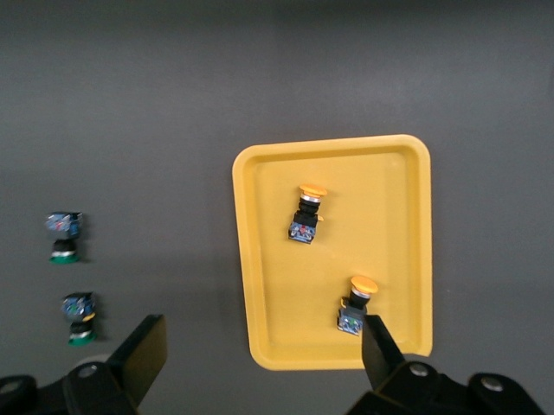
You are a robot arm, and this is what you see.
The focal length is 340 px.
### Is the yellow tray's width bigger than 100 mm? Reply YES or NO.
YES.

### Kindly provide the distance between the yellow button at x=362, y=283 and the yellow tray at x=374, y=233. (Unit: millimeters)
~73 mm.

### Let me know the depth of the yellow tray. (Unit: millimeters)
~489 mm.

